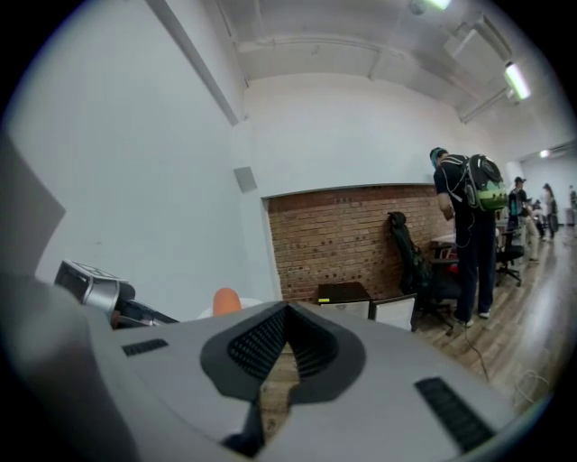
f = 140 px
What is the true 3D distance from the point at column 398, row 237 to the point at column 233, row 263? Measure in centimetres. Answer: 138.3 cm.
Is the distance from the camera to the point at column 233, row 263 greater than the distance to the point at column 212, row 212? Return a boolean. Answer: True
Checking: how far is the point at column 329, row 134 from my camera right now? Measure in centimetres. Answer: 116.5 cm.
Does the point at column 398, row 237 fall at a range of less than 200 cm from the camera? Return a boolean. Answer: True
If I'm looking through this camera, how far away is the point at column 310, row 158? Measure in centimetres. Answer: 118.5 cm.
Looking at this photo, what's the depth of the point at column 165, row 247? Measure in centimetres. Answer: 40.5 cm.
